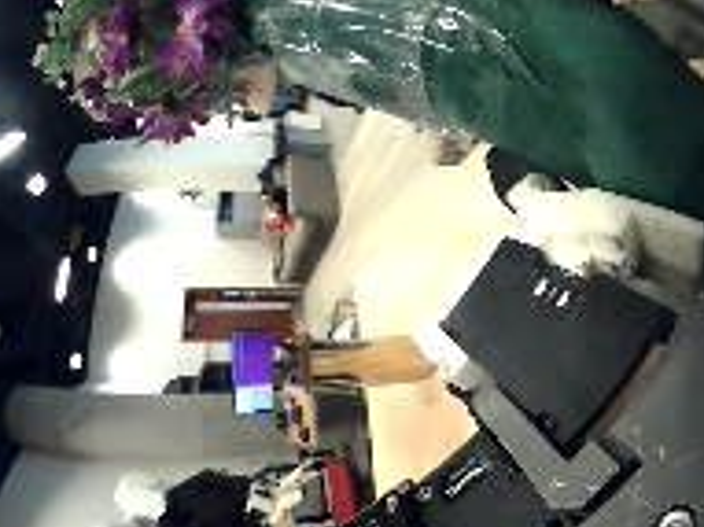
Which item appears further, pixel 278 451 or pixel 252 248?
pixel 252 248

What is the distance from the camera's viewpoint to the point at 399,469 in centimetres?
62.0

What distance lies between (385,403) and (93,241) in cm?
513.2

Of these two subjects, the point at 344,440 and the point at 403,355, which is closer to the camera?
the point at 403,355

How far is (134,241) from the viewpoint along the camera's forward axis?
390.0 centimetres

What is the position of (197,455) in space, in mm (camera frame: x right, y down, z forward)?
(-1317, 1630, 1804)

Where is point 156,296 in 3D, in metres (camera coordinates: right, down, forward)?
(-2.993, 0.420, 3.647)

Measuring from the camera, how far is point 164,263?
12.923 ft

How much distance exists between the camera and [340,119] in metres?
3.456

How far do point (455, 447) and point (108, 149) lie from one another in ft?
16.161

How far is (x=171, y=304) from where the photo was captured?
3693 mm

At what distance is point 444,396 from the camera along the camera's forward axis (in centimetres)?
53.9

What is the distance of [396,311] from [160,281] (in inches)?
171.05

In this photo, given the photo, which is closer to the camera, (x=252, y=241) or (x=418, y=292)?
(x=418, y=292)

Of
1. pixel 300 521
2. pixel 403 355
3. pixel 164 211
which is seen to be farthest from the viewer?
pixel 164 211

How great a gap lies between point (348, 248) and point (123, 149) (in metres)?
3.500

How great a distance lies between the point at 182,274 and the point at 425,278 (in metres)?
4.395

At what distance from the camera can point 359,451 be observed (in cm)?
228.9

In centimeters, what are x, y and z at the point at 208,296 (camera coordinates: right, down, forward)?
(-229.7, 48.2, 409.1)

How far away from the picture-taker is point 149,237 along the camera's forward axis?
4.031 metres

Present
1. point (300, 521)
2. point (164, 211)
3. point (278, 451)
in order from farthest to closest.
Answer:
point (164, 211) > point (278, 451) > point (300, 521)

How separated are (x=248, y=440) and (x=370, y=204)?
2.405 metres

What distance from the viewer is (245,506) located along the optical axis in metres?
0.248
